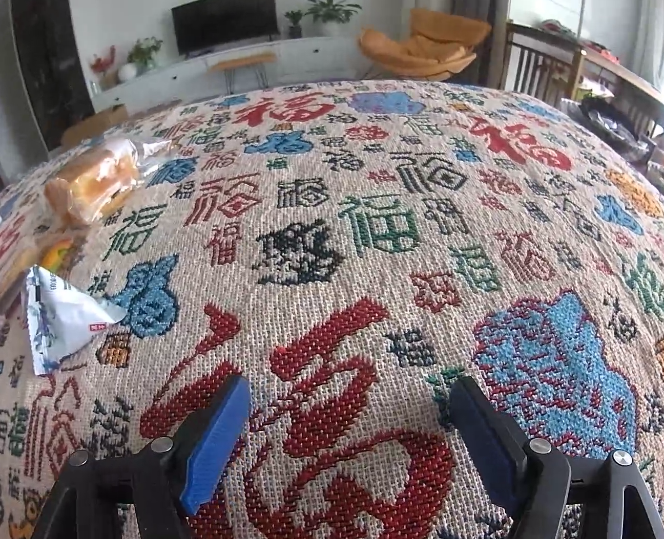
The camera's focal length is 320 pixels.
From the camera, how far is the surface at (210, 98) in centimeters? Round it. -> 224
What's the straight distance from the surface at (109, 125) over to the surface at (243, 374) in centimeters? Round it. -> 288
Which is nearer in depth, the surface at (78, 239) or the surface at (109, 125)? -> surface at (78, 239)
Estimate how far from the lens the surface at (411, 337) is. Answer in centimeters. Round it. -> 13
